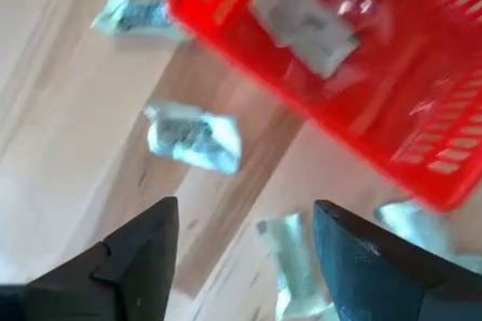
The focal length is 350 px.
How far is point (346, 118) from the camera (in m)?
0.199
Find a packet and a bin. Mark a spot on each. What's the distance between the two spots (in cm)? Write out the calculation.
Packet: at (305, 30), depth ≈ 20.2 cm
Bin: at (378, 100), depth ≈ 19.7 cm
Offset in the image plane ≈ 5.7 cm
Depth offset = 20.2 − 19.7 = 0.5 cm
Total distance = √(offset in the image plane² + depth offset²) = √(5.7² + 0.5²) = 5.7 cm
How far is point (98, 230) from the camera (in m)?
0.222
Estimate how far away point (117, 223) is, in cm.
22.1
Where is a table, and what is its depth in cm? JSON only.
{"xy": [11, 154], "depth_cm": 22.6}
